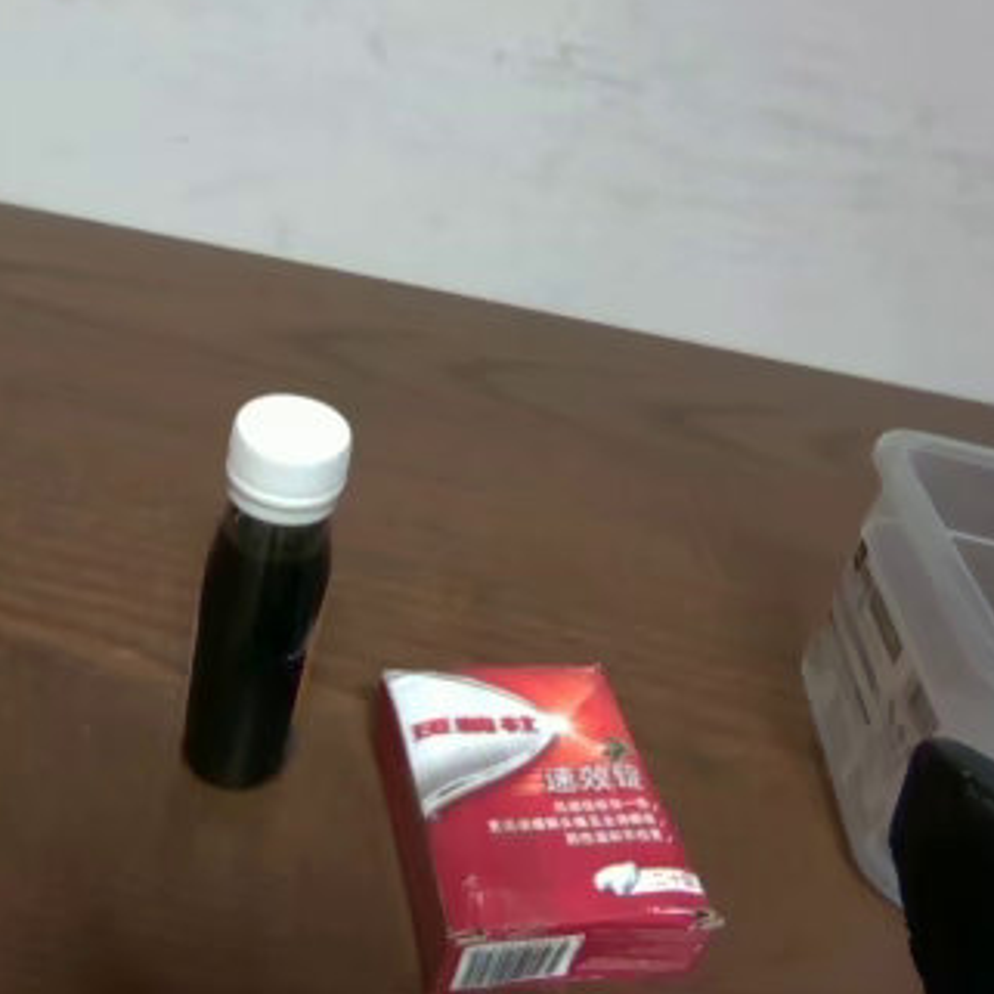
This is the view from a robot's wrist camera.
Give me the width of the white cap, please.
2.8 centimetres, roughly.

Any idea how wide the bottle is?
3.0 centimetres, roughly.

